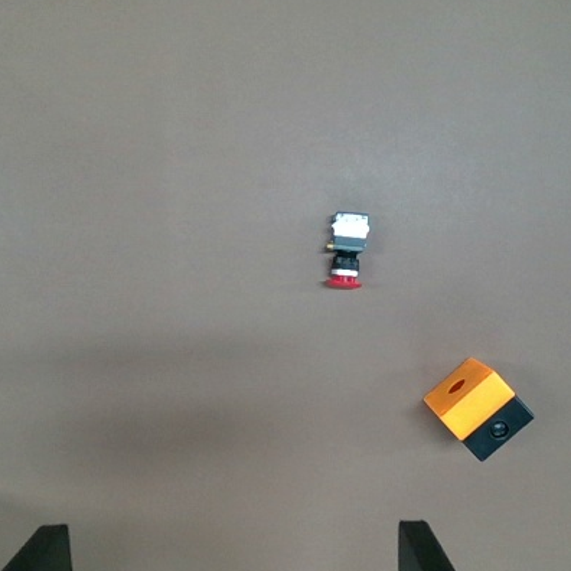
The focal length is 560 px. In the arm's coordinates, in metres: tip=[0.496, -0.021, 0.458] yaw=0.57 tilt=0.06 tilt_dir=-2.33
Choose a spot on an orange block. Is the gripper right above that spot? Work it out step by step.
Orange block: at (473, 405)
Where the gripper would land: (280, 329)
Offset right in the picture ≈ 0.193 m
Offset up in the picture ≈ -0.069 m
Picture right, in the arm's axes = (cos(yaw), sin(yaw)) = (cos(0.57), sin(0.57)) = (0.842, 0.540)
Picture up, in the arm's axes = (-sin(yaw), cos(yaw)) = (-0.540, 0.842)
Move = offset right × picture right + offset up × picture up = 0.193 × (0.842, 0.540) + (-0.069) × (-0.540, 0.842) = (0.200, 0.046) m
New position = tip + move = (0.496, -0.021) + (0.200, 0.046) = (0.696, 0.025) m
Distance to move = √(0.200² + 0.046²) = 0.205 m
Lined up (within 0.02 m)? 0.205 ≥ 0.02, so no
